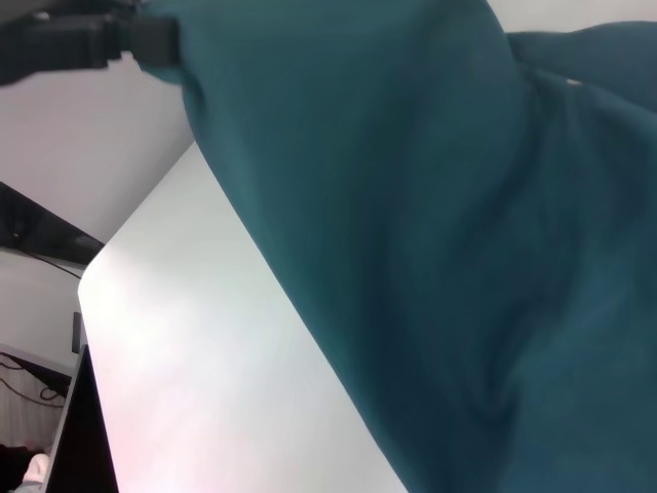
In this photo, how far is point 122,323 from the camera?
540 mm

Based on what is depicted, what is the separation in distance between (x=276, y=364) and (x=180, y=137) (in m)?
0.35

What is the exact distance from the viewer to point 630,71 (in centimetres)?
31.9

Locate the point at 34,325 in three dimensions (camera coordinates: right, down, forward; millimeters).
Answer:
(-734, 187, 1536)

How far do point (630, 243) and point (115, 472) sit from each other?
1.193 ft

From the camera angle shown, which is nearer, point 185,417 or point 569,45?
point 569,45

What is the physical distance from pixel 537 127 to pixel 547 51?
0.234 ft

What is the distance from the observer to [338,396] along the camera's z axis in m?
0.34

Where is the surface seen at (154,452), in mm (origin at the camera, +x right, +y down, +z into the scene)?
(-120, 136, 419)

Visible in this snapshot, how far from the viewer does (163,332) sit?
1.606ft

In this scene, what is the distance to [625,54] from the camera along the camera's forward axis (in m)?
0.33

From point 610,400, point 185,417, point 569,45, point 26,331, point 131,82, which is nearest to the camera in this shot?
point 610,400

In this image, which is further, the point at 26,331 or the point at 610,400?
the point at 26,331

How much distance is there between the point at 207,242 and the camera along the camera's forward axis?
20.34 inches

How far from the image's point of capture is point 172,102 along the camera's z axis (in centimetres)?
64.0

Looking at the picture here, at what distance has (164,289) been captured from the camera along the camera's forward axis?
20.59 inches

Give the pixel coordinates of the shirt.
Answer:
(411, 205)

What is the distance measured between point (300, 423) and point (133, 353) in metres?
0.21
